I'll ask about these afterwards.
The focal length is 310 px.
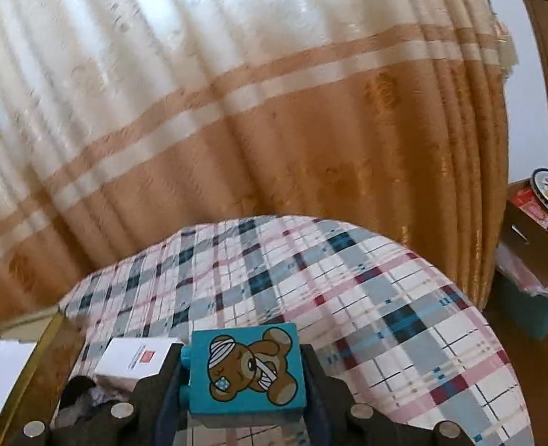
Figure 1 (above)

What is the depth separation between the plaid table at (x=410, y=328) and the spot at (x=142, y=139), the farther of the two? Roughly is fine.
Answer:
250 mm.
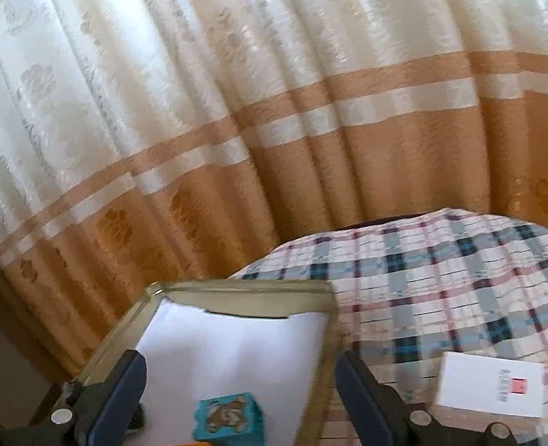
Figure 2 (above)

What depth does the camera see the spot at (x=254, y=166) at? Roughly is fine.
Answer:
428 mm.
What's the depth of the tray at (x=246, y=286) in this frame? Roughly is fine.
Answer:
269 mm.
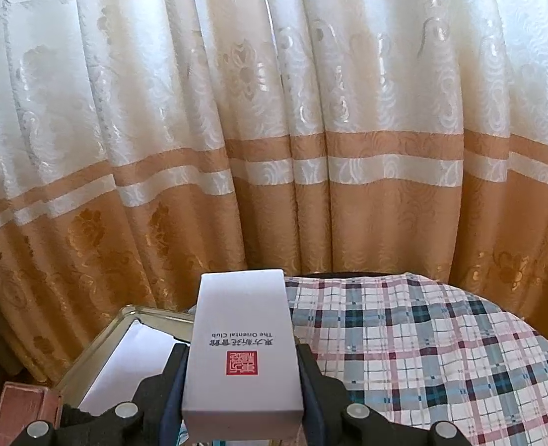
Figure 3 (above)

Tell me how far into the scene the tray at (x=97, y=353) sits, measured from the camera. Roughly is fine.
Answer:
249 mm.
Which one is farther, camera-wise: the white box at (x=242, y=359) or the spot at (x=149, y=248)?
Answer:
The spot at (x=149, y=248).
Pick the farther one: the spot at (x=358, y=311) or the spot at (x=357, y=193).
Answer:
The spot at (x=357, y=193).
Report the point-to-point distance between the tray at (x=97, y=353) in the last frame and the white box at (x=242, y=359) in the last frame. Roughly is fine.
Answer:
238 mm.
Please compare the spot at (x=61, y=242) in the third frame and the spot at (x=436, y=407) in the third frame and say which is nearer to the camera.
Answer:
The spot at (x=436, y=407) in the third frame.
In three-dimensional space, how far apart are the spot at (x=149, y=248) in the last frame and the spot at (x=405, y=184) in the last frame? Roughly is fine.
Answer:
392 mm.
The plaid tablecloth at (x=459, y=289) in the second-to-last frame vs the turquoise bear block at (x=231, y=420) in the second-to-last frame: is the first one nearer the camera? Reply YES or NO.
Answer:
NO.
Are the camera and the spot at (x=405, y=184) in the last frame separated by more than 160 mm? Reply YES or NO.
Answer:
YES.
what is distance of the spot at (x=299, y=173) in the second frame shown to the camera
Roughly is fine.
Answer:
419 mm.
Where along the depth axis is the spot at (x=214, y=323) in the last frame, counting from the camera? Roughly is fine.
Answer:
114 mm.
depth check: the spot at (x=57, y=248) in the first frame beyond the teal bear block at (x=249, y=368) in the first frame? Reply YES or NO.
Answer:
YES.
